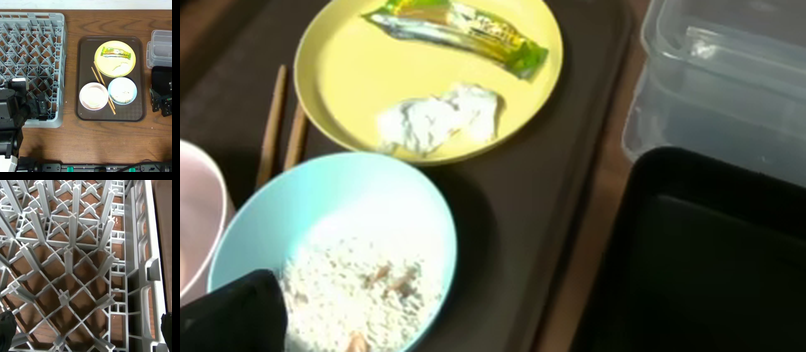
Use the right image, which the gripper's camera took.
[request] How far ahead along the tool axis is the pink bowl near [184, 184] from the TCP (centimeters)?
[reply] About 19.6 cm
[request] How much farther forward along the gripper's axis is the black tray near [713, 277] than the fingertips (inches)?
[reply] About 6.7 in
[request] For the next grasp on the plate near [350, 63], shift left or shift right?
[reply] Left
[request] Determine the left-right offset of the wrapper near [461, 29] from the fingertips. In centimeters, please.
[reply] Left 6.0 cm
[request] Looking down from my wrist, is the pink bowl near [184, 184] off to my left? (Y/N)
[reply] Y
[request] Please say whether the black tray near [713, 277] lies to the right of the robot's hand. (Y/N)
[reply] Y
